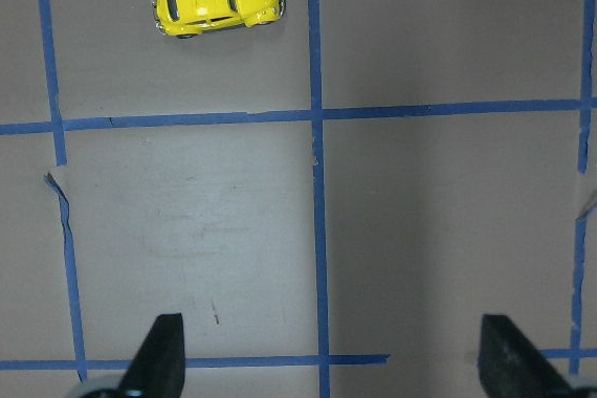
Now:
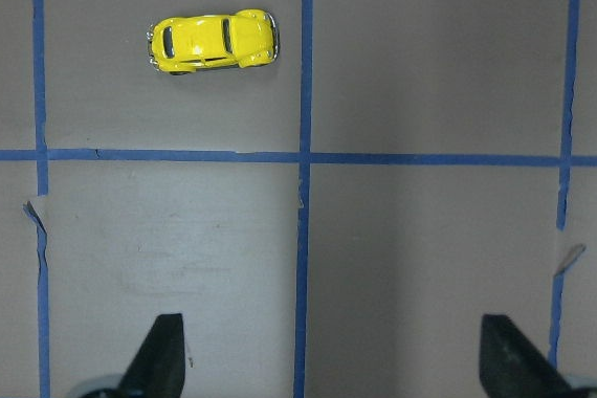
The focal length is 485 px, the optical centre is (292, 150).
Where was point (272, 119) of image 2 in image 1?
[282, 78]
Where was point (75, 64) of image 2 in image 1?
[83, 33]
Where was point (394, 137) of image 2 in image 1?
[406, 89]
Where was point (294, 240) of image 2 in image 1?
[311, 197]
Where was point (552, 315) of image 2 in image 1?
[575, 260]
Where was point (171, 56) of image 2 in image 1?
[176, 18]
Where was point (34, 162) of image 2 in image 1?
[50, 134]
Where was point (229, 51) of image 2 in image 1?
[235, 10]
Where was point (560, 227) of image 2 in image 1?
[582, 171]
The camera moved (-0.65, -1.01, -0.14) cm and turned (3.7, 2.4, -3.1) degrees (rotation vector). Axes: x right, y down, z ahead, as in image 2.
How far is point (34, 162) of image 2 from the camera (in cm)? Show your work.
Match in image 1: (50, 134)
Lens distortion: small
Without the rotation = (50, 134) rotated by (-3.7, -2.4, 3.1) degrees = (25, 151)
Shift in y = 151 - 162 = -11 px
Pixels from centre = 151 - 150 = 1 px
Depth = (focal length · move down - pixels from centre · move ahead) / shift = (485 · (-1.01) - 1 · (-0.14)) / (-11) = (-489.85 - (-0.14)) / (-11) = -489.71 / (-11) = 44.5 cm
